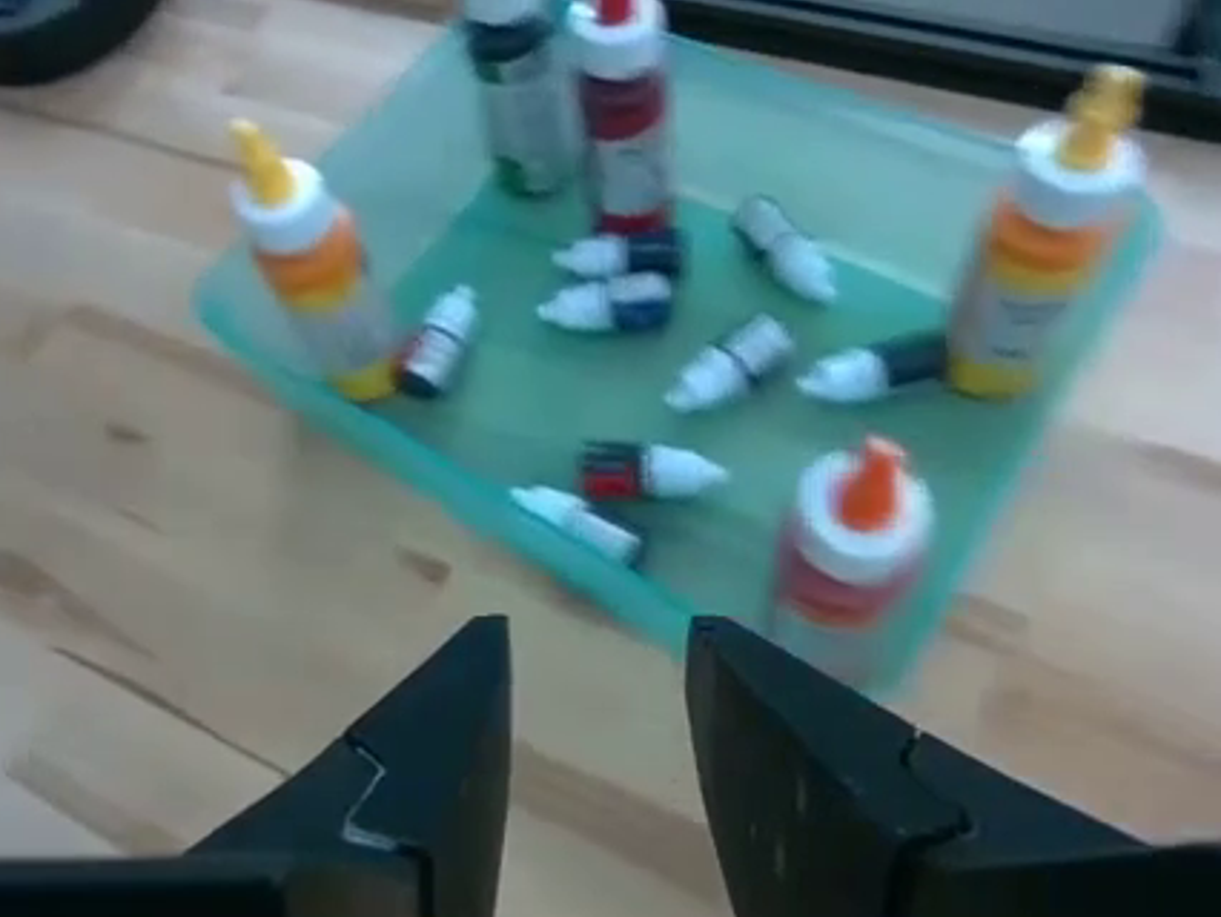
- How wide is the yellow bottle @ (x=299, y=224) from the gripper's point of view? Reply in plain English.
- Width-wise, the yellow bottle @ (x=299, y=224) comes in at 3.3 cm.
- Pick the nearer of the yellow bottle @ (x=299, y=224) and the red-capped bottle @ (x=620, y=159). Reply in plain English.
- In the comparison between the yellow bottle @ (x=299, y=224) and the red-capped bottle @ (x=620, y=159), the closer to the camera is the yellow bottle.
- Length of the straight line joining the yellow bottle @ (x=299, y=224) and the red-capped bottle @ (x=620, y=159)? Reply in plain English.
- A string stretched from the yellow bottle @ (x=299, y=224) to the red-capped bottle @ (x=620, y=159) would measure 12.0 cm.
